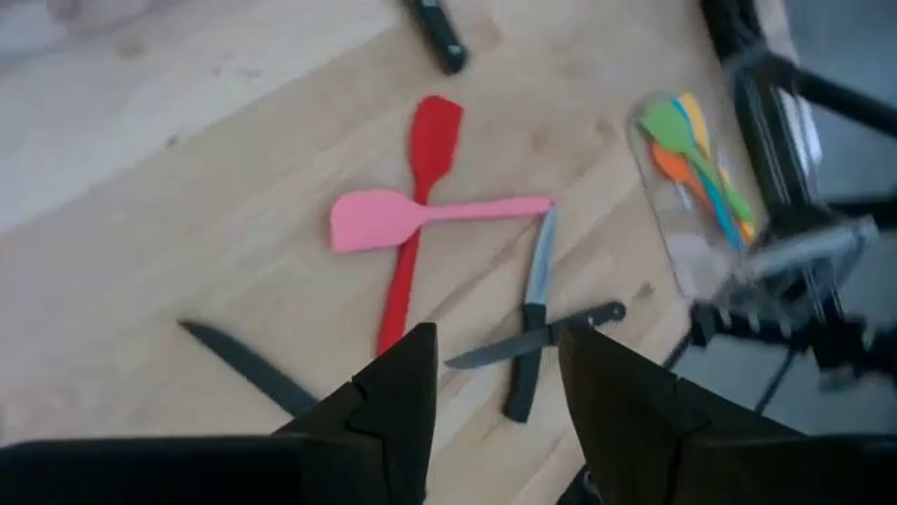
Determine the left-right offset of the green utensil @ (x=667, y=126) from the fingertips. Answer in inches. 8.2 inches to the right
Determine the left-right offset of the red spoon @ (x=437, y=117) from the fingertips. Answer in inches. 0.9 inches to the left
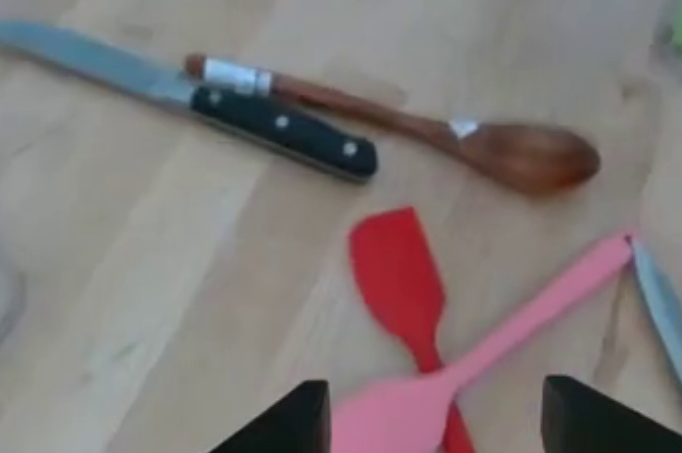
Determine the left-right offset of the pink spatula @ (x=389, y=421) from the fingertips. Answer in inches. 0.1 inches to the left
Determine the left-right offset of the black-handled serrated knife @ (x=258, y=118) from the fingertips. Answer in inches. 2.6 inches to the left
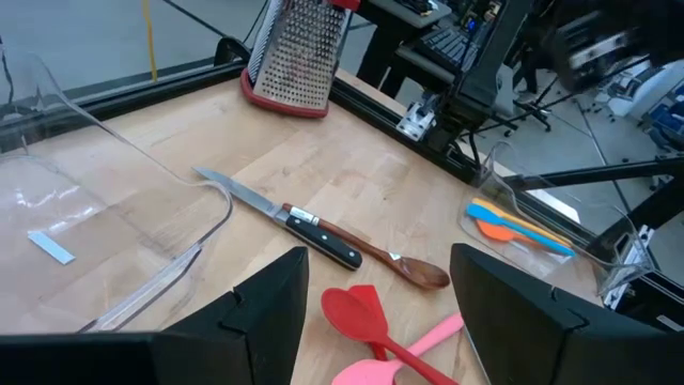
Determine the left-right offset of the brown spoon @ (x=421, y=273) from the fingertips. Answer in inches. 3.3 inches to the right
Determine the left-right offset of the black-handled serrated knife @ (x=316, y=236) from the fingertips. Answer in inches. 1.7 inches to the left
